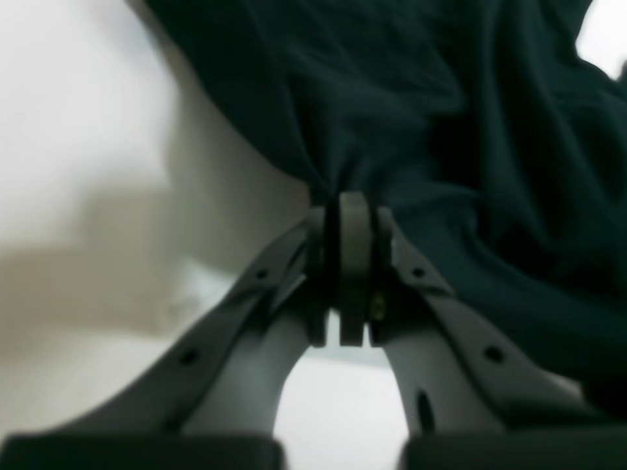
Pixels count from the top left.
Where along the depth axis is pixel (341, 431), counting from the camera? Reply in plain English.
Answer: The camera sees pixel (341, 431) at a depth of 6.3 in.
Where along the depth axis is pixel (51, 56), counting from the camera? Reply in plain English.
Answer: The camera sees pixel (51, 56) at a depth of 7.3 in.
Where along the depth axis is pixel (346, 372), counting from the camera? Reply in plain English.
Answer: The camera sees pixel (346, 372) at a depth of 6.7 in.
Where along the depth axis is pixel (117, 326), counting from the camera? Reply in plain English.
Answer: The camera sees pixel (117, 326) at a depth of 6.1 in.
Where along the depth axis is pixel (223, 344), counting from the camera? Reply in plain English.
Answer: The camera sees pixel (223, 344) at a depth of 2.6 in.
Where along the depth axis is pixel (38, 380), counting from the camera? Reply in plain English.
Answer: The camera sees pixel (38, 380) at a depth of 5.7 in.
